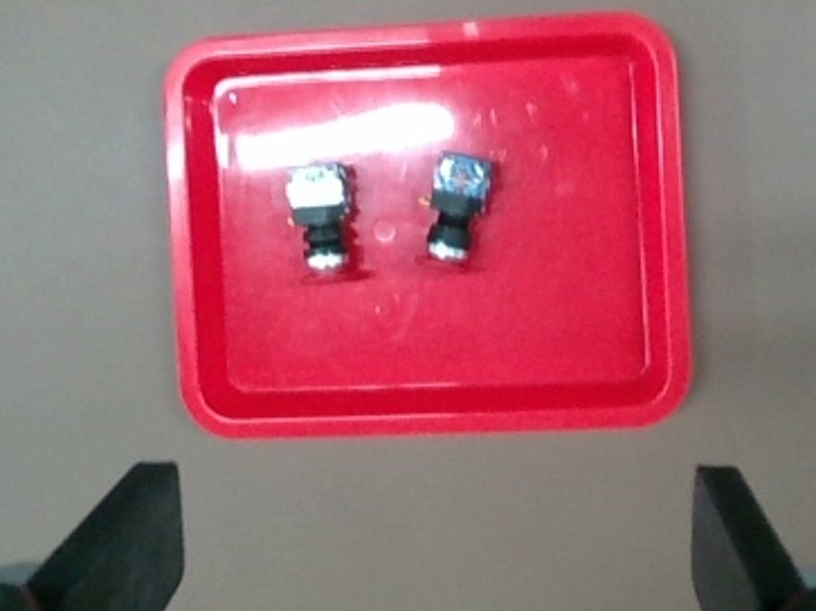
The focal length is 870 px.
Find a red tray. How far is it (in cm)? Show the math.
Position in the image: (563, 324)
Opposite edges: (173, 240), (681, 216)
Apparent span = sqrt((681 - 173)**2 + (240 - 216)**2) = 509 px
Real span ~ 33.1 cm
Depth = focal length * real span / apparent span = 870 * 33.1 / 509 = 56.6 cm
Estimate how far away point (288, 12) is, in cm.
59.3
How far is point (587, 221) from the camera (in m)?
0.583
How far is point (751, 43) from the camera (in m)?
0.576
